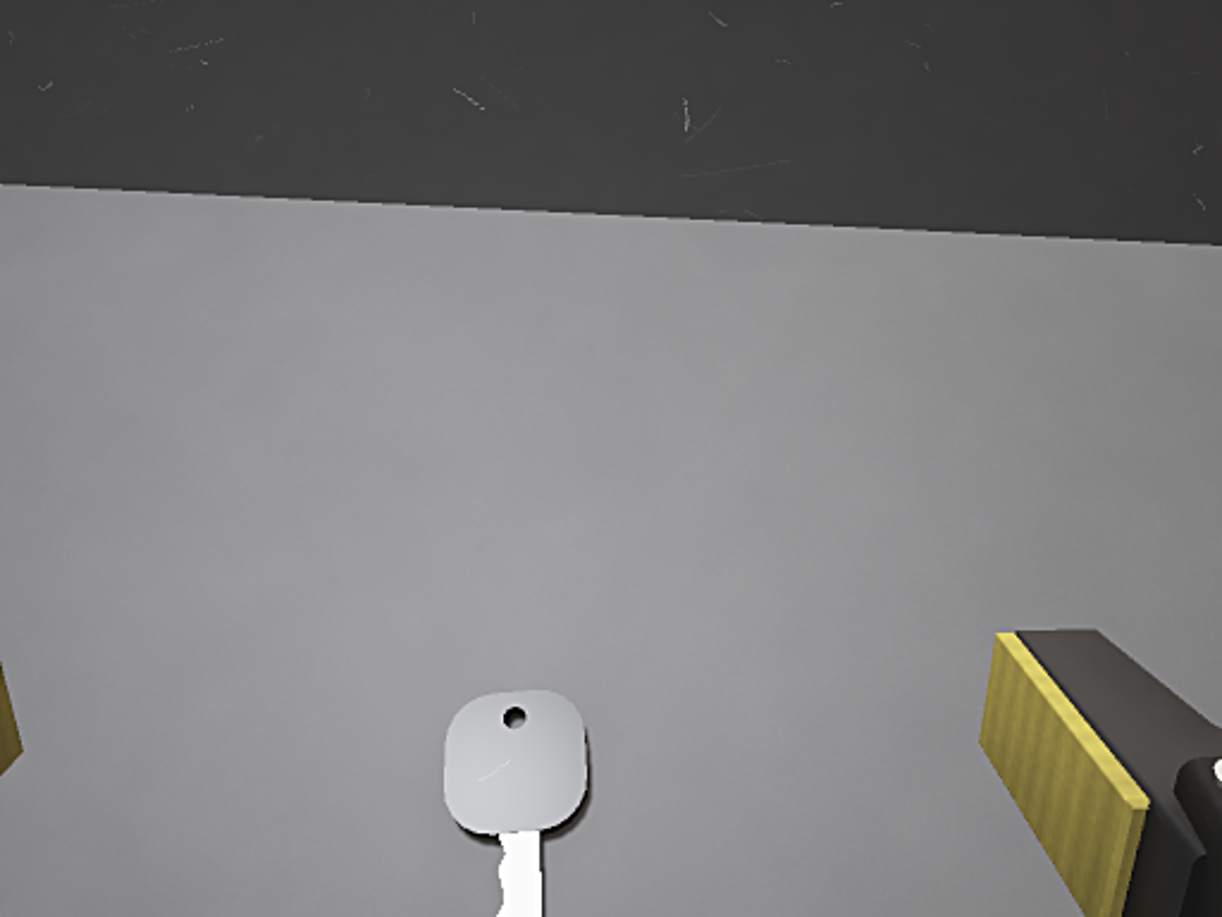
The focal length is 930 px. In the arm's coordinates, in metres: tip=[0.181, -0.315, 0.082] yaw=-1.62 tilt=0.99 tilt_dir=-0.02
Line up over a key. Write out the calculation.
Key: pixel (516, 782)
Going straight down, the gripper lands at: (566, 875)
Offset right in the picture ≈ -0.009 m
Offset up in the picture ≈ 0.015 m
Picture right, in the arm's axes = (cos(yaw), sin(yaw)) = (cos(-1.62), sin(-1.62)) = (-0.049, -0.999)
Picture up, in the arm's axes = (-sin(yaw), cos(yaw)) = (0.999, -0.049)
Move = offset right × picture right + offset up × picture up = -0.009 × (-0.049, -0.999) + 0.015 × (0.999, -0.049) = (0.015, 0.008) m
Goal = tip + move = (0.181, -0.315) + (0.015, 0.008) = (0.196, -0.307) m
Distance to move = √(0.015² + 0.008²) = 0.017 m
Lined up already (within 0.02 m)? 0.017 < 0.02, so yes
